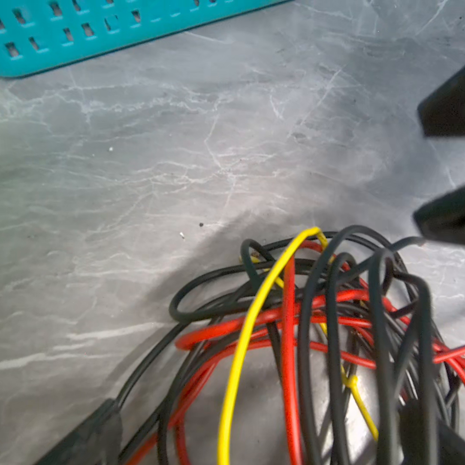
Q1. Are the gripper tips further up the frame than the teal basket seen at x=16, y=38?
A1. no

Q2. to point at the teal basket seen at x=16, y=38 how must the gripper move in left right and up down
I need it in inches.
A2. 3.9 inches left / 4.2 inches up

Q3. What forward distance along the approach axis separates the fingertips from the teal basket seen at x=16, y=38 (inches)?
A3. 3.0 inches

